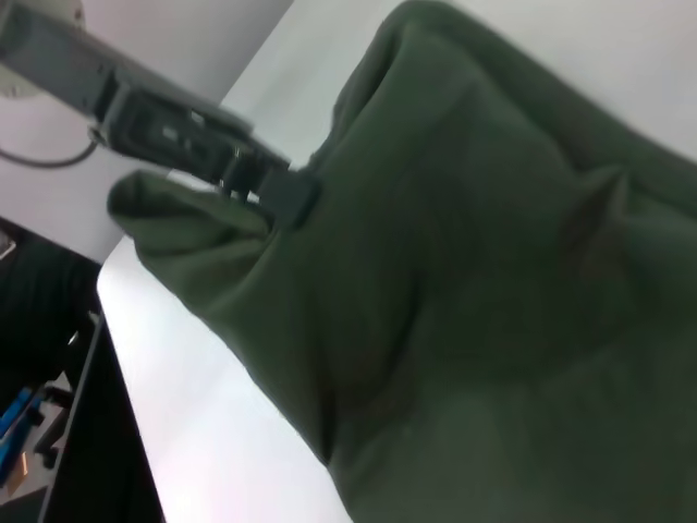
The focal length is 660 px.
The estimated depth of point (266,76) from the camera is 646 millimetres.
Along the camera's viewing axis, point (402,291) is 337 millimetres out.
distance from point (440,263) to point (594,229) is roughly 75 millimetres
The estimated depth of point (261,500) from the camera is 395 millimetres.
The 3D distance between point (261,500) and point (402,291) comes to 160 millimetres.
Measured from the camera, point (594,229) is 298 millimetres away.
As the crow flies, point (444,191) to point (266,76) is 373 millimetres.
